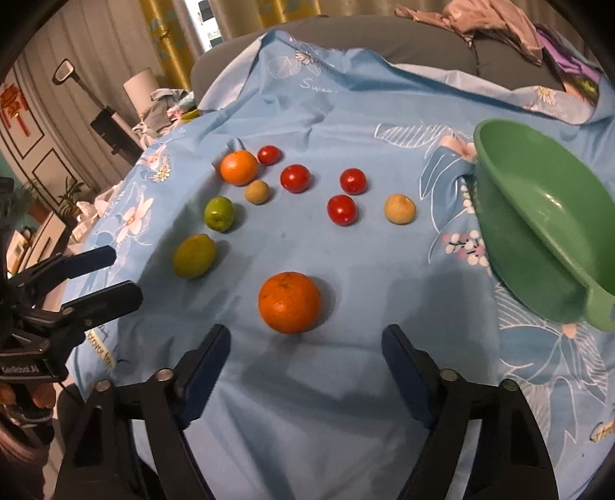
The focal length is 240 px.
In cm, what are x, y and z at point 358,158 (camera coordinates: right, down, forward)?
(6.1, -12.3, 25.2)

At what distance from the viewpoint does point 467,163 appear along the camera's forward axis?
0.555ft

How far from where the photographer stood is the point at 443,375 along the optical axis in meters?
0.068

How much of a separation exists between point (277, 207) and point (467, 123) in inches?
13.00

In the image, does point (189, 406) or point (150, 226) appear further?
point (150, 226)

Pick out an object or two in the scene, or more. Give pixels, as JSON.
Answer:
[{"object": "green bowl", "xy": [546, 215]}]

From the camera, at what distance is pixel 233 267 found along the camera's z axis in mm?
207

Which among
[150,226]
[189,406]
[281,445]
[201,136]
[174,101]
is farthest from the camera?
[174,101]

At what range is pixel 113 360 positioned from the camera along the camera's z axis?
16.5cm

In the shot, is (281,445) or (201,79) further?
(201,79)

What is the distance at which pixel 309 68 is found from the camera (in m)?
0.407

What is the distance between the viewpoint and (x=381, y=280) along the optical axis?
0.555 feet

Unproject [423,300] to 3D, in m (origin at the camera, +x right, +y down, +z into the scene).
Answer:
(0.079, 0.024, 0.145)

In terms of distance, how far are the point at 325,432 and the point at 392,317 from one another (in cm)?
8.7

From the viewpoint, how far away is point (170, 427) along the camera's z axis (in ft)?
0.150

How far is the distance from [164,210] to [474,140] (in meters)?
0.360

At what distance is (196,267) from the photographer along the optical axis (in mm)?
193

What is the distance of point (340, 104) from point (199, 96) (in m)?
0.460
